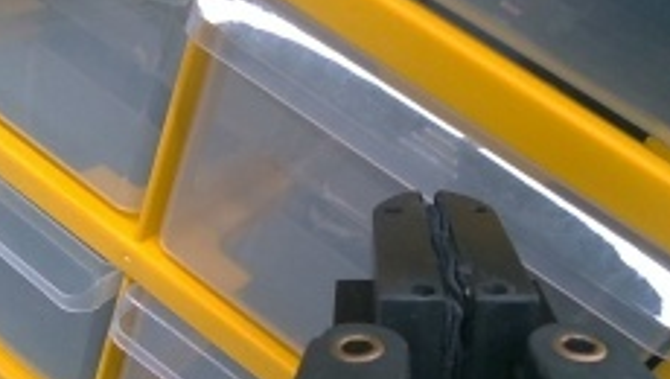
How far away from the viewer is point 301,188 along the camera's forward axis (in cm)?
14.5

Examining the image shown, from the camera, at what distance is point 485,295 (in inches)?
3.05

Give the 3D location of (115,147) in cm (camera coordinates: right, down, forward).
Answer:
(-5.7, -1.1, 17.0)

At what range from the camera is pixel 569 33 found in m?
0.11

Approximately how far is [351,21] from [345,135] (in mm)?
21

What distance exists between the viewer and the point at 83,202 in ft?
0.59

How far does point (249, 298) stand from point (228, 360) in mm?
20

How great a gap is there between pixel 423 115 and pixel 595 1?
3.5 cm

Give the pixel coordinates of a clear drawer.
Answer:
(371, 205)

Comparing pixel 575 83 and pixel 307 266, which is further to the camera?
pixel 307 266

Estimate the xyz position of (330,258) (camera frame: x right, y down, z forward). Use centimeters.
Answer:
(-0.1, 1.6, 14.8)

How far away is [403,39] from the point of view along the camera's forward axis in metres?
0.12

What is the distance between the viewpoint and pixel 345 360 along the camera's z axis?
0.228 feet

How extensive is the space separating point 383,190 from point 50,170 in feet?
0.34

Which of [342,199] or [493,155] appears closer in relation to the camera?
[493,155]

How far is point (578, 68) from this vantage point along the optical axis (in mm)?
108

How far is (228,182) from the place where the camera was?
155 millimetres
